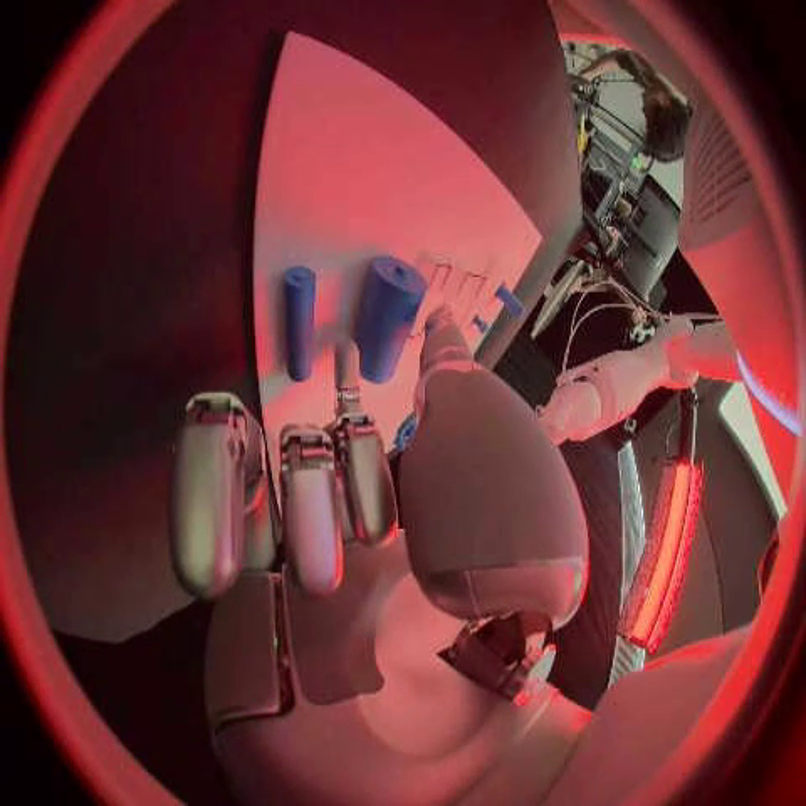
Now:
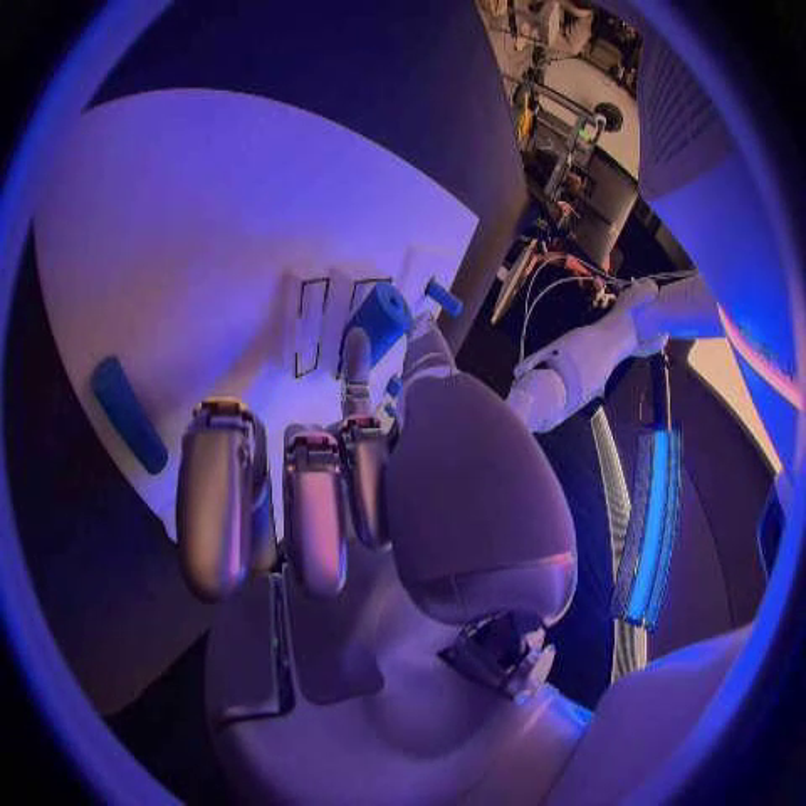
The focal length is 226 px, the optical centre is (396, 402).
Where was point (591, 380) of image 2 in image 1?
[625, 401]
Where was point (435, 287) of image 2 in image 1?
[504, 291]
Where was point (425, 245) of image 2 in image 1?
[502, 255]
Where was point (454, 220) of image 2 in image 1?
[524, 237]
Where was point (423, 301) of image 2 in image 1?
[491, 301]
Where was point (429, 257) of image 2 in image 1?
[502, 265]
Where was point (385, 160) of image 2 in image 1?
[492, 185]
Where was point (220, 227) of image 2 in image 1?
[394, 203]
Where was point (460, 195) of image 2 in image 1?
[532, 217]
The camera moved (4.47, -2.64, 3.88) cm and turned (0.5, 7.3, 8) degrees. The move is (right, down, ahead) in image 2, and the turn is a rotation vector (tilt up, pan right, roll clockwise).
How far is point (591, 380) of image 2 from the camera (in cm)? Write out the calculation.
Same point in image 1: (625, 401)
Lens distortion: too large to triangulate
Depth by eye ~ 30.0 cm
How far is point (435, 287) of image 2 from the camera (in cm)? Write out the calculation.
Same point in image 1: (504, 291)
Lens distortion: too large to triangulate
Depth by eye ~ 23.2 cm
